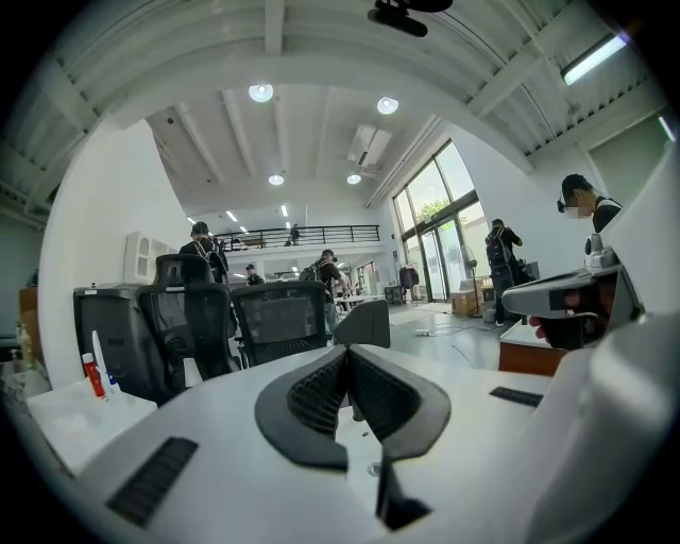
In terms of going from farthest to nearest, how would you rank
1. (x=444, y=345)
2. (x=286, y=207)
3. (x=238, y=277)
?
(x=286, y=207) → (x=238, y=277) → (x=444, y=345)

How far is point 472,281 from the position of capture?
3.02 meters

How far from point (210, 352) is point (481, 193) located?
471.9 cm

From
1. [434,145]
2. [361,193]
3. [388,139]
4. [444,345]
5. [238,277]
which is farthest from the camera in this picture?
[361,193]

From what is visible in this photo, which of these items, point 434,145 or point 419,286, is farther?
point 419,286

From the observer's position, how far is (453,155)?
3.32 meters

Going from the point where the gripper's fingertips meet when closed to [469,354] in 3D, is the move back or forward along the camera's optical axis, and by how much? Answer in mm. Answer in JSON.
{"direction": "forward", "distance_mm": 1259}

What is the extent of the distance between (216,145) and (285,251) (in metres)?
4.09

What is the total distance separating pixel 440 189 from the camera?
4.08m

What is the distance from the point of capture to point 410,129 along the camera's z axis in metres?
3.49

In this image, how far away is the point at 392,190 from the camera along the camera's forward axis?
18.820 feet

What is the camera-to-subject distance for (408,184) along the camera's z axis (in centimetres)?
534.2

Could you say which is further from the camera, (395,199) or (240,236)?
(395,199)

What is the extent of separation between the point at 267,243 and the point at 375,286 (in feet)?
15.34

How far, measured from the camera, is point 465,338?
1.80m

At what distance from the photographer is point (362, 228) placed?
6806 mm

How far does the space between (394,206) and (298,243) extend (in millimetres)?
4238

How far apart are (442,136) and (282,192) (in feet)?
17.80

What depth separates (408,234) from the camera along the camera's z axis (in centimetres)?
574.5

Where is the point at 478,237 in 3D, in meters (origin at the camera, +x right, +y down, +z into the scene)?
(3.448, -0.767, 3.291)

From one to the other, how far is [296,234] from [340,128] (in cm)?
385.6

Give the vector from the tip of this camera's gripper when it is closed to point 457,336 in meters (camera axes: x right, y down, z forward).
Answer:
(1.689, 0.957, 1.844)

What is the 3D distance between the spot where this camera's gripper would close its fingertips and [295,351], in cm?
86.2

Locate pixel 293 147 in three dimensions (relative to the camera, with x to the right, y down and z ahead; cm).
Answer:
(-147.4, -370.2, 411.9)

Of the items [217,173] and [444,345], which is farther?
[217,173]

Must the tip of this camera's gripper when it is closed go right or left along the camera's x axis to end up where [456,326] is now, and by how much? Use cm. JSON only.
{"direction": "right", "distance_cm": 198.4}

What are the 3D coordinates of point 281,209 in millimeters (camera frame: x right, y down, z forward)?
(-2324, -2218, 5706)
